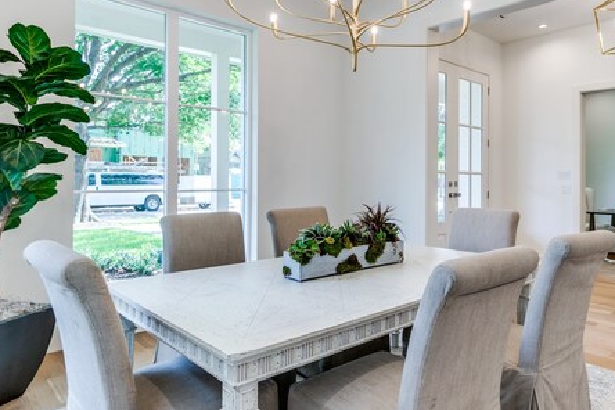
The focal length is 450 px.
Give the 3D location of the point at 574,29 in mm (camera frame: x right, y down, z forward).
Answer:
(3186, -2093, 5009)

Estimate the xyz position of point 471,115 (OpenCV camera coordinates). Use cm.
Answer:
(197, -107, 521)

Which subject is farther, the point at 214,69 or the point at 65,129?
the point at 214,69

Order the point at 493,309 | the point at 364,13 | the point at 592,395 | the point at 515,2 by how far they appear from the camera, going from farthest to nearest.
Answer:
1. the point at 364,13
2. the point at 515,2
3. the point at 592,395
4. the point at 493,309

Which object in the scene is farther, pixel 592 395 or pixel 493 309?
pixel 592 395

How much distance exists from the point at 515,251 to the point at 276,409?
93cm

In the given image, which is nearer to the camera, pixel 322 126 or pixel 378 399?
pixel 378 399

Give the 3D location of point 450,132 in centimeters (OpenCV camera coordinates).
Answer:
(154, -78, 471)

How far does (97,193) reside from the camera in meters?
3.39

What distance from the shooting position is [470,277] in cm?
108

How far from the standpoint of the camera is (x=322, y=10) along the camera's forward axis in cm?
450

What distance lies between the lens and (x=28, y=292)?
312 centimetres

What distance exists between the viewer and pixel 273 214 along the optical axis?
2811mm

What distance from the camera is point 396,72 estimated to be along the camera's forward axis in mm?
4115

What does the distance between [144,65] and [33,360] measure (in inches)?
82.8

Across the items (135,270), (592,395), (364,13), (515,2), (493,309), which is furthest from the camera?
(364,13)

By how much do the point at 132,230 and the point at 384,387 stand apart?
8.60 ft

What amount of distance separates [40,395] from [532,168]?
5278 millimetres

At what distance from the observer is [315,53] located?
4419 millimetres

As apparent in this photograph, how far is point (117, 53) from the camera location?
344 centimetres

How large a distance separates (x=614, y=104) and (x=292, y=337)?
825cm

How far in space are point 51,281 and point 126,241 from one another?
2324 mm

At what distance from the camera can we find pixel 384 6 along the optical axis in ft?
13.7
